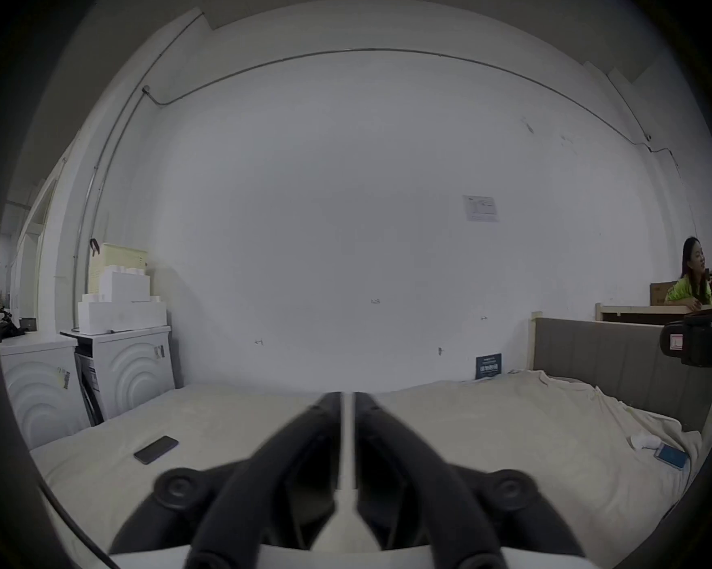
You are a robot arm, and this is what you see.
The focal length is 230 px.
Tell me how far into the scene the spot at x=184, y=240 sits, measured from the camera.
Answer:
About 124.1 cm
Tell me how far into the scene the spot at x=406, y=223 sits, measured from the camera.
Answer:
About 121.4 cm
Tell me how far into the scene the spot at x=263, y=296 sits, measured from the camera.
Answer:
About 119.9 cm
